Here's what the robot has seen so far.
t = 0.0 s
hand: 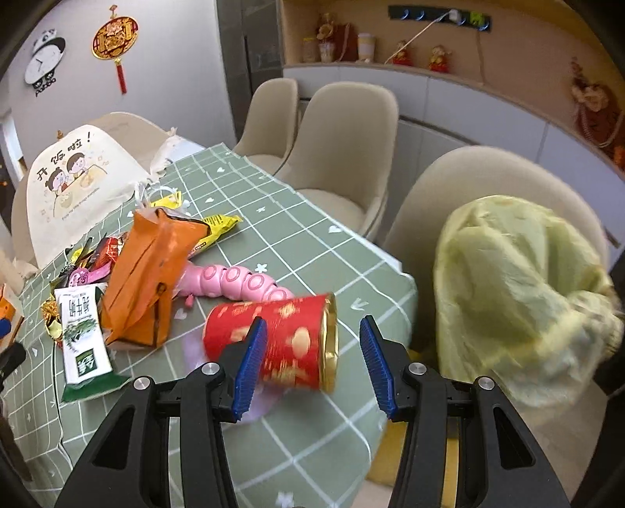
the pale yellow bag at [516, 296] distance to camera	11.5cm
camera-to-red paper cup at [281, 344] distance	12.8cm
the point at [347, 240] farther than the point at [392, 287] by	4.8cm
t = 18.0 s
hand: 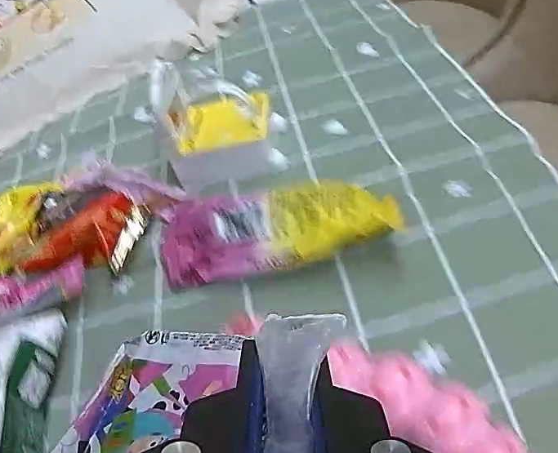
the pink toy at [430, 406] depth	17.1cm
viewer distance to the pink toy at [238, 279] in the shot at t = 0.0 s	21.1cm
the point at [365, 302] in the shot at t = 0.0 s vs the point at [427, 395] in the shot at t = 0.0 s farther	the point at [365, 302] in the shot at t = 0.0 s
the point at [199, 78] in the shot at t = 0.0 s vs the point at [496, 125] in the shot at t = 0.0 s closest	the point at [496, 125] in the shot at t = 0.0 s
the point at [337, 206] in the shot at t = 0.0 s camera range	92.0cm
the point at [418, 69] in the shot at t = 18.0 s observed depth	37.1cm
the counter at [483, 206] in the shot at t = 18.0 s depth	26.0cm
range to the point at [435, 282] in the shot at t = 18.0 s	23.5cm
